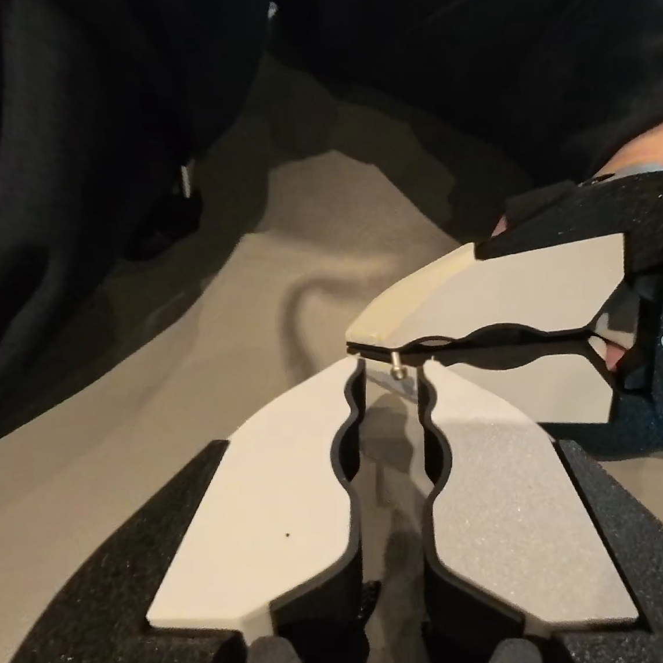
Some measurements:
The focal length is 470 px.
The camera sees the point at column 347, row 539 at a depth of 7 centimetres.
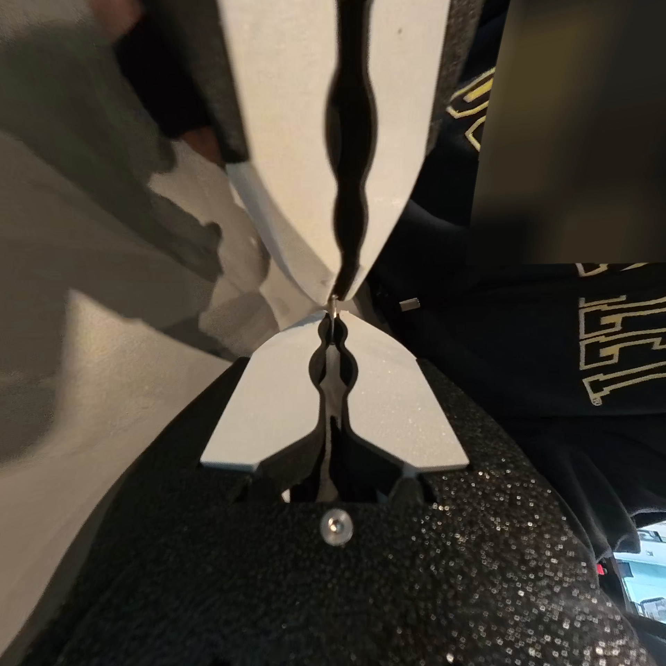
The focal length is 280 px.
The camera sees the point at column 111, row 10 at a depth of 7 centimetres.
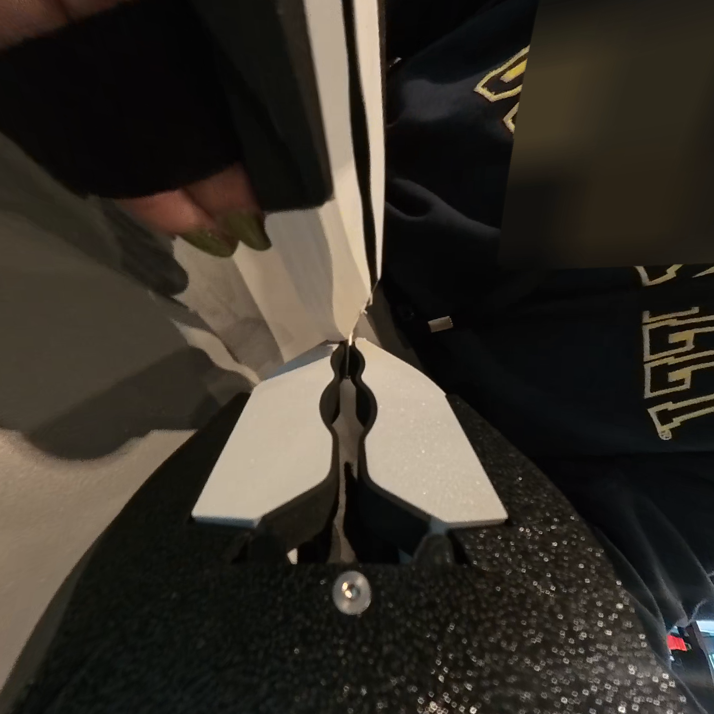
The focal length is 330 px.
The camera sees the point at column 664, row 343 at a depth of 18 centimetres.
